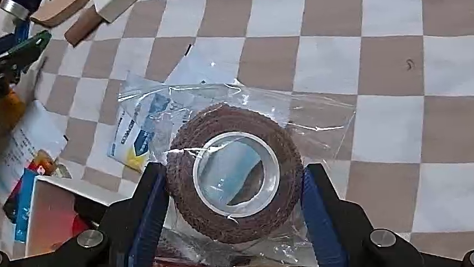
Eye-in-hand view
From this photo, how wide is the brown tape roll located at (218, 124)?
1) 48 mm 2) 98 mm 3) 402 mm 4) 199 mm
1
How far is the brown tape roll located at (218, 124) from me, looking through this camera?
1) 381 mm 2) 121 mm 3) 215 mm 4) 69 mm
2
